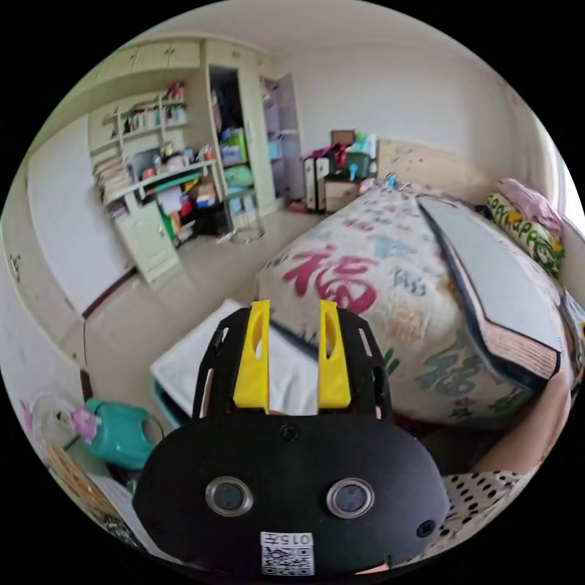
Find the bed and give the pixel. 390,286
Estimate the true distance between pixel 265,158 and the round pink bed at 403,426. The camera can't see the round pink bed from here.
